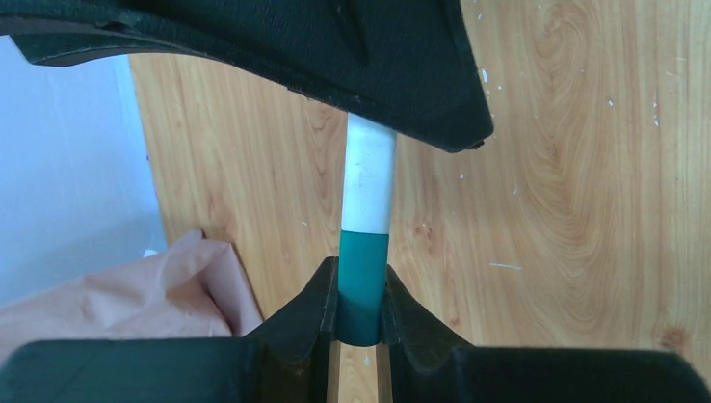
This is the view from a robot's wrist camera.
distance camera the pen seen at (370,178)
(A) 11 cm (B) 5 cm
-> A
Please report the distance between the lens and the spot at pixel (136,143).
(A) 124 cm (B) 257 cm (C) 60 cm
-> C
Next, the distance between the teal cap seen at (362,284) and the pen seen at (370,178). A rough figure will do.
-> 3 cm
State how much farther from the camera the spot at pixel (345,114) is than the spot at pixel (517,288).
(A) 14 cm (B) 7 cm
-> B
Of the spot at pixel (312,229) and the spot at pixel (372,94), which sits deeper in the scene?
(A) the spot at pixel (372,94) (B) the spot at pixel (312,229)
-> B
How far from the camera would you say the teal cap seen at (362,284) is?
(A) 11 cm (B) 2 cm (C) 4 cm (D) 6 cm
-> A
how far between the spot at pixel (312,229) and the spot at pixel (270,162)
(A) 12 cm (B) 8 cm
-> B
Which is closer to where the photo was taken from, the spot at pixel (270,162) or the spot at pixel (489,29)?
(A) the spot at pixel (489,29) (B) the spot at pixel (270,162)
-> A
